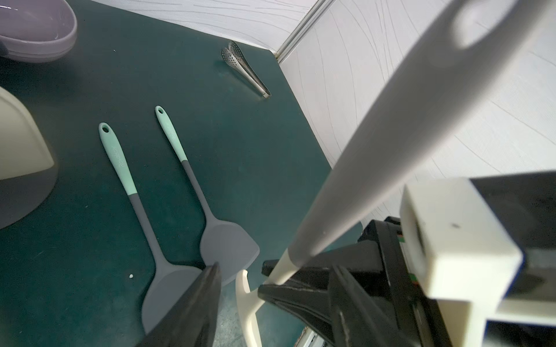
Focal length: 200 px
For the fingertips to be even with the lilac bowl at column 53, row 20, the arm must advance 0.27 metres.
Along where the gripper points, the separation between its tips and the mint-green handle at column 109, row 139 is 0.22 metres.
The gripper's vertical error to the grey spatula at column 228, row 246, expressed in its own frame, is 0.18 metres down.
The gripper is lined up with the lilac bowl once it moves 0.31 metres to the left and 0.14 metres up.
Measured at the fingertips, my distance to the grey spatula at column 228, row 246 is 0.26 metres.
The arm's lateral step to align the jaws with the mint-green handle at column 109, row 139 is 0.25 metres to the left.
